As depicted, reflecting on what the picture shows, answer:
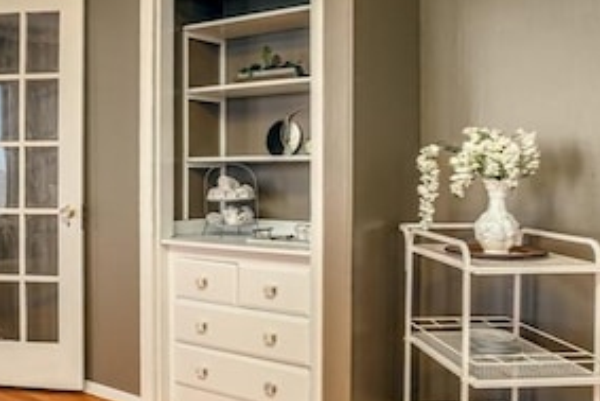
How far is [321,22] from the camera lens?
111 inches

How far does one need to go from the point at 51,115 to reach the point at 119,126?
42 centimetres

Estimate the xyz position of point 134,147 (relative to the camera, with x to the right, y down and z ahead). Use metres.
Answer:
(-0.83, -0.27, 3.43)

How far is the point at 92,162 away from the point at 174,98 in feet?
1.87

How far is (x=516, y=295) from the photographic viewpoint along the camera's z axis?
294 cm

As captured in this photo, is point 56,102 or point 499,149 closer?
point 499,149

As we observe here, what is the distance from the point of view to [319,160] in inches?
112

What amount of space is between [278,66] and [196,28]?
484 millimetres

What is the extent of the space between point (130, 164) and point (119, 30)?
680 mm

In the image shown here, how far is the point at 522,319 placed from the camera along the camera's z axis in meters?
3.10

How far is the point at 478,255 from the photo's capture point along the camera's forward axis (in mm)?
2547

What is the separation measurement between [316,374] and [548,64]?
157 centimetres

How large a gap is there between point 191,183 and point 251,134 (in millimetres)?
404

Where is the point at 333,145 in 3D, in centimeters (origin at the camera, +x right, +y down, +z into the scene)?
(12, -22, 282)

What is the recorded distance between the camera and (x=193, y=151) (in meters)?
3.61

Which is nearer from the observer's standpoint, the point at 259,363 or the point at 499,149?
the point at 499,149

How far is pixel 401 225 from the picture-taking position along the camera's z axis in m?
3.02

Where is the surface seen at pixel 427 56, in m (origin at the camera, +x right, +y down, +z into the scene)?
(0.56, -0.65, 3.24)

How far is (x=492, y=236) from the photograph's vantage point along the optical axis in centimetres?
262

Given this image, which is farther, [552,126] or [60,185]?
[60,185]

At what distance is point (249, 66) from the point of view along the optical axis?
12.1 feet
